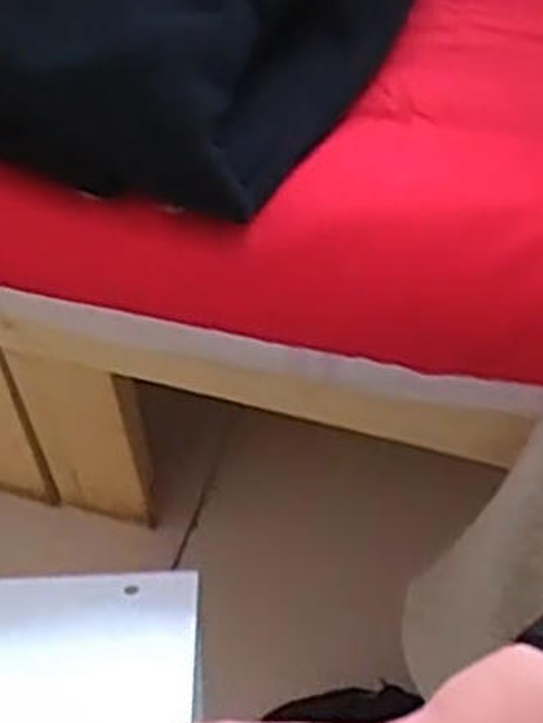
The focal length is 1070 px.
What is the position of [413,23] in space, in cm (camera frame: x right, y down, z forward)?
(9.0, -21.4, 67.8)

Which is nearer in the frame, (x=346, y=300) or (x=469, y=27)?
(x=346, y=300)

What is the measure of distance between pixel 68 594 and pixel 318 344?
18.8cm

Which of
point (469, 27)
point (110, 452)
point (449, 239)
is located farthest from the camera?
point (110, 452)

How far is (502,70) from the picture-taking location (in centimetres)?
64.4

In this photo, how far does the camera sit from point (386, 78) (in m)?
0.642

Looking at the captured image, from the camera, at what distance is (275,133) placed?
57.7 centimetres

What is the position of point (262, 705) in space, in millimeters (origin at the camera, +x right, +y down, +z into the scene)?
(-9, 331, 1037)

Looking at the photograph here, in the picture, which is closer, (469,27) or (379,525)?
(469,27)

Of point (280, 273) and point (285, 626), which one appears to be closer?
point (280, 273)

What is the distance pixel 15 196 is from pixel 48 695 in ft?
0.858

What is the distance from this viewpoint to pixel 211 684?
1.034 meters

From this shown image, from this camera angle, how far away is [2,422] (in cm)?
91.9

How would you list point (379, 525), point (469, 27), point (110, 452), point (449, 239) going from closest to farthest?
1. point (449, 239)
2. point (469, 27)
3. point (110, 452)
4. point (379, 525)

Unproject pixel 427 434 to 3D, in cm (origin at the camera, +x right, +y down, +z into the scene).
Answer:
(10.4, 4.8, 71.7)

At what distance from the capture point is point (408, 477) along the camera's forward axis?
0.954m

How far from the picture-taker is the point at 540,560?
23.40 inches

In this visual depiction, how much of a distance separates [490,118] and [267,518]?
0.496 metres

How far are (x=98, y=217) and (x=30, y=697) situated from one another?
0.806ft

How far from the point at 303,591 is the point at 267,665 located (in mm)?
84

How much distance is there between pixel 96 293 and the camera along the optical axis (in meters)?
0.597

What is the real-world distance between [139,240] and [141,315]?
5.3 centimetres

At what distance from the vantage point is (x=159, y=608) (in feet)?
1.801
